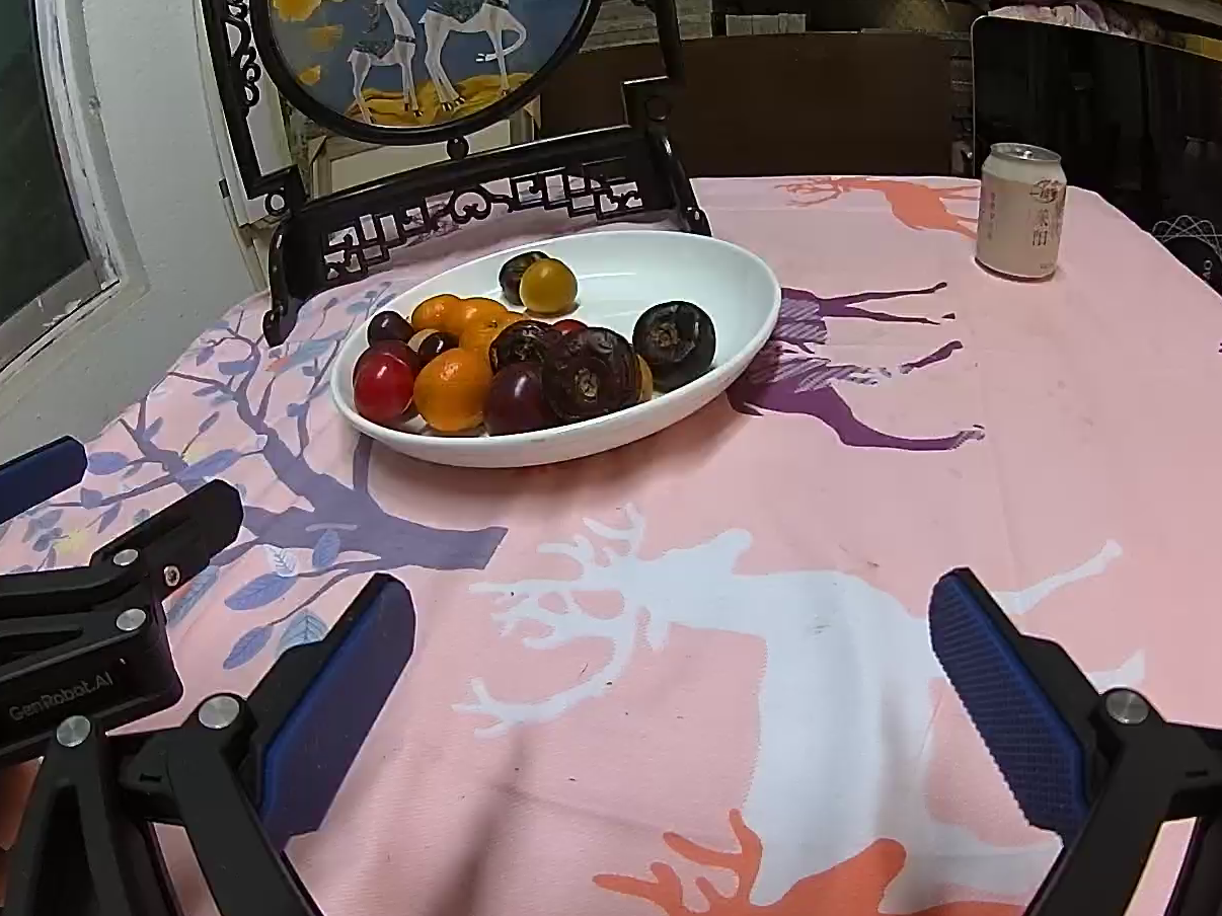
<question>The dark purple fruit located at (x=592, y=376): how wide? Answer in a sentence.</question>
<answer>Width-wise, the dark purple fruit located at (x=592, y=376) comes in at 1.5 in.</answer>
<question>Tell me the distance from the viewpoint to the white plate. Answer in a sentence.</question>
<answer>Along the camera's viewing axis, the white plate is 16.8 in out.</answer>
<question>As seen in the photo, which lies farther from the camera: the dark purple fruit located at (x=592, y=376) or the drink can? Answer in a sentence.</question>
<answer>Between the dark purple fruit located at (x=592, y=376) and the drink can, the greater distance from the camera belongs to the drink can.</answer>
